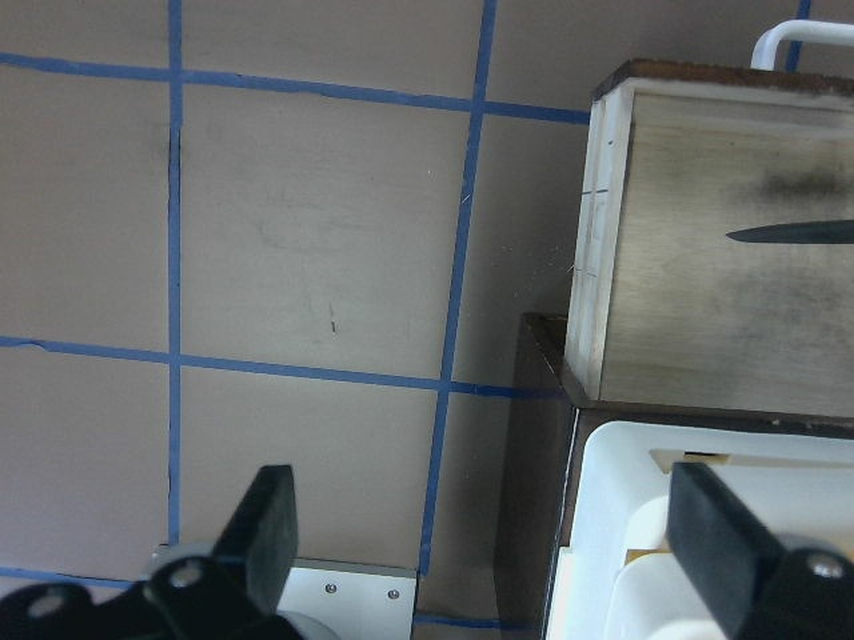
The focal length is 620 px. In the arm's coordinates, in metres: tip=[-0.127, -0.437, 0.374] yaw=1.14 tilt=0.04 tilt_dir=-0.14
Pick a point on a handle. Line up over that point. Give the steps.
Handle: at (817, 32)
Spot straight below the gripper: (456, 256)
Error right in the picture ≈ 0.197 m
Error up in the picture ≈ 0.143 m
Picture right, in the arm's axes = (cos(yaw), sin(yaw)) = (cos(1.14), sin(1.14)) = (0.418, 0.909)
Picture up, in the arm's axes = (-sin(yaw), cos(yaw)) = (-0.909, 0.418)
Move = error right × picture right + error up × picture up = 0.197 × (0.418, 0.909) + 0.143 × (-0.909, 0.418) = (-0.048, 0.239) m
New position = tip + move = (-0.127, -0.437) + (-0.048, 0.239) = (-0.175, -0.198) m
Distance to move = √((-0.048)² + 0.239²) = 0.244 m
Already lined up (within 0.02 m)? 0.244 ≥ 0.02, so no
